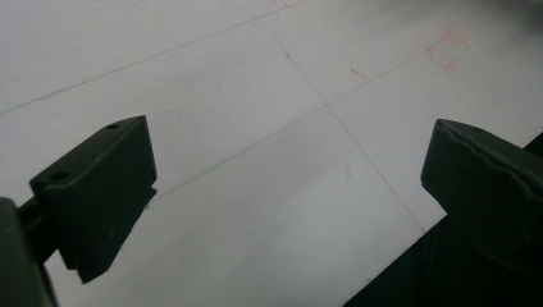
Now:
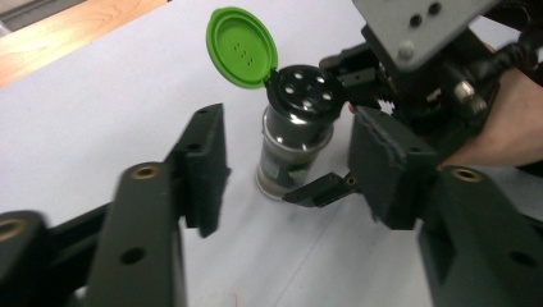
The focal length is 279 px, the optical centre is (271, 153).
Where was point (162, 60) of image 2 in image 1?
out of view
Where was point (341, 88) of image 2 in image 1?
moved
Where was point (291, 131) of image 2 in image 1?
moved
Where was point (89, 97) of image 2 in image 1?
out of view
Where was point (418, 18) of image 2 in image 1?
out of view
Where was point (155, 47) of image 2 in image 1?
out of view
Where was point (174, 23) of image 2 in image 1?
out of view
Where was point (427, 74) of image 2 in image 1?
out of view
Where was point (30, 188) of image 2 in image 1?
out of view
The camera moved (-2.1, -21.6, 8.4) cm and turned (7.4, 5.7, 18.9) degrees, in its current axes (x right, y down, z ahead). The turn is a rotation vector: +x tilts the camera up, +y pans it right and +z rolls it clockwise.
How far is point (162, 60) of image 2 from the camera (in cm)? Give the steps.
In image 1: out of view, so can't triangulate
Depth ≈ 28.4 cm
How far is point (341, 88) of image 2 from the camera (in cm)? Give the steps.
In image 1: it moved, so can't triangulate
Depth ≈ 14.1 cm
